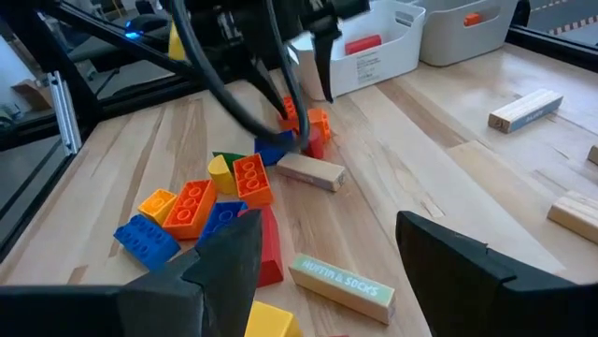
[INFO] the blue brick seen at (146,240) in-plane TCP correction: 15.5 centimetres left; 10.2 centimetres down
[INFO] axial distance tip to the yellow brick seen at (154,209): 18.0 centimetres
[INFO] the red block seen at (271,266) vertical misalignment, end effector frame: 9.1 centimetres down
[INFO] the red block seen at (271,266) lateral side vs the fingertips: Left
[INFO] the yellow brick seen at (154,209) offset from gripper (L/R): 16.3 centimetres left
